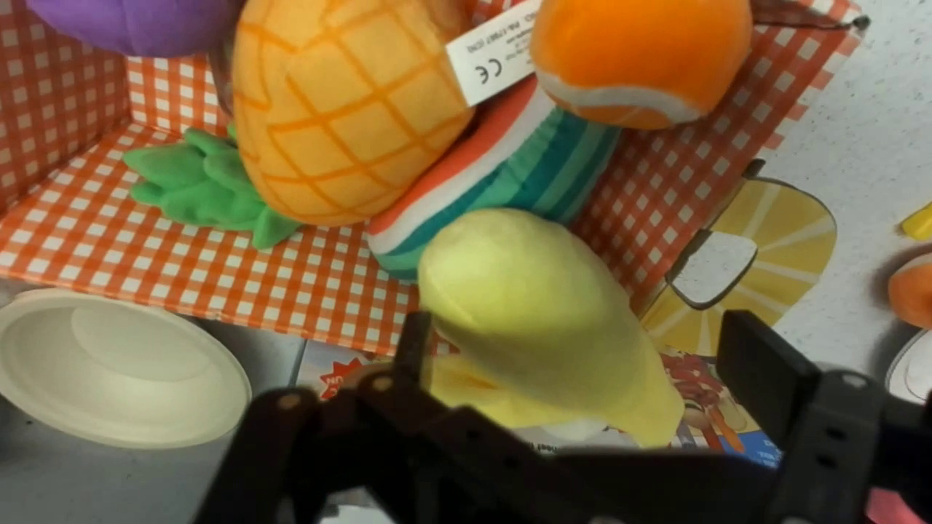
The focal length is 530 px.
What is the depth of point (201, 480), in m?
0.455
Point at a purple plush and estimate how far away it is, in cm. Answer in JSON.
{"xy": [140, 28], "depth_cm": 17.1}
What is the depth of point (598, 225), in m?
0.242
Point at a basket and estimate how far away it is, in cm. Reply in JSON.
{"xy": [95, 104], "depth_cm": 22.9}
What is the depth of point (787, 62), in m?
0.166
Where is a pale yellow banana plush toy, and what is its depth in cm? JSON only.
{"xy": [558, 364], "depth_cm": 16.2}
